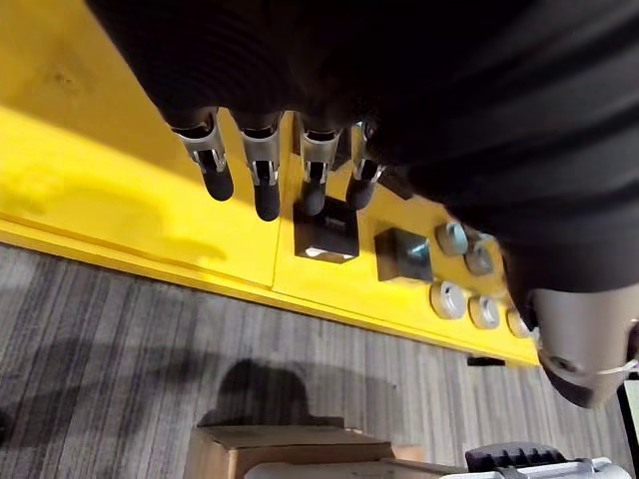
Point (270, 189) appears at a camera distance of 18.7 cm.
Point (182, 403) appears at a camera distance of 51.2 cm.
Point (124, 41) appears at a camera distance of 6.8 cm.
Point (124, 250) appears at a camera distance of 35.2 cm.
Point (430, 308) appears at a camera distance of 62.7 cm.
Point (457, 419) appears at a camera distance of 86.8 cm.
